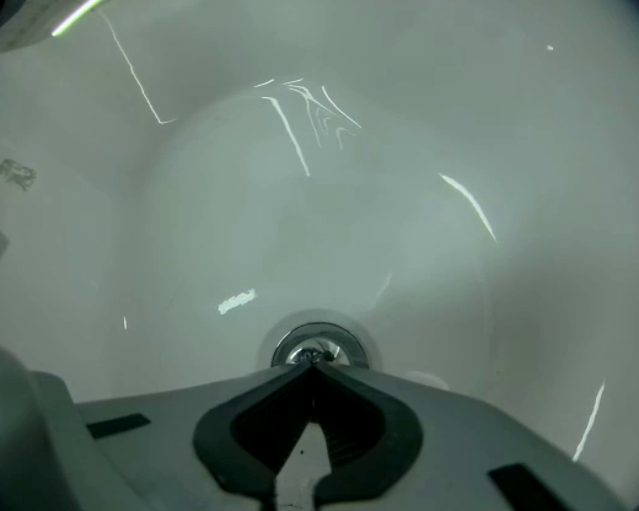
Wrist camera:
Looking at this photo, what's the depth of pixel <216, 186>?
0.269 meters

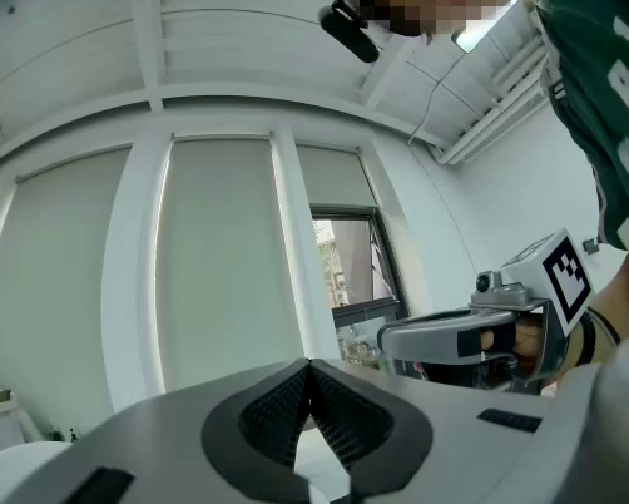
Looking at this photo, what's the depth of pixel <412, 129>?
1.641 meters

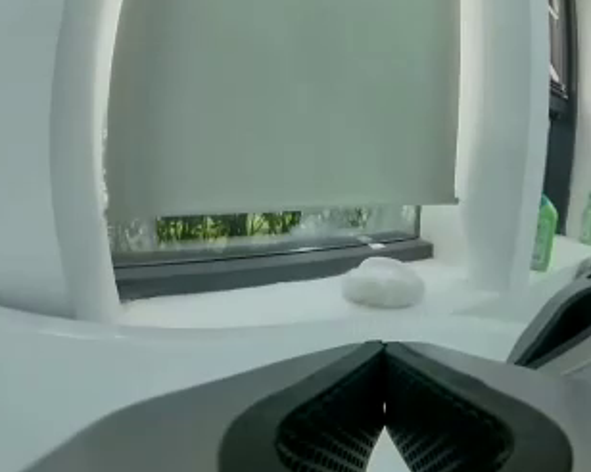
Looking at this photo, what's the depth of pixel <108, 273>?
0.515 meters

